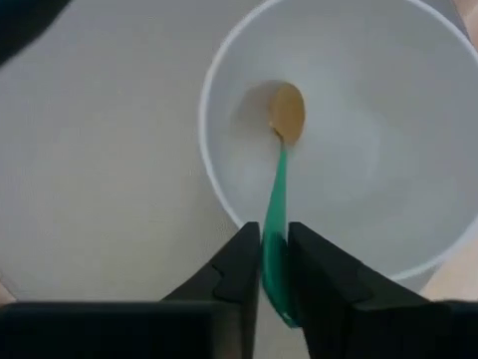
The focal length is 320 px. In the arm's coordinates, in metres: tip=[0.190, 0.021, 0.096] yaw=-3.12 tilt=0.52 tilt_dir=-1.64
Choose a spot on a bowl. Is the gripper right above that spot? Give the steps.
Bowl: pixel (443, 150)
Where the gripper would land: (253, 238)
Offset right in the picture: about 0.109 m
Offset up in the picture: about 0.050 m
Picture right, in the arm's axes = (cos(yaw), sin(yaw)) = (cos(-3.12), sin(-3.12)) = (-1.000, -0.022)
Picture up, in the arm's axes = (-sin(yaw), cos(yaw)) = (0.022, -1.000)
Move = offset right * picture right + offset up * picture up = 0.109 * (-1.000, -0.022) + 0.050 * (0.022, -1.000) = (-0.108, -0.052) m
Target = tip + move = (0.190, 0.021) + (-0.108, -0.052) = (0.082, -0.031) m
Length of the move = sqrt((-0.108)^2 + (-0.052)^2) = 0.120 m
Lined up (within 0.02 m)? 0.120 >= 0.02, so no
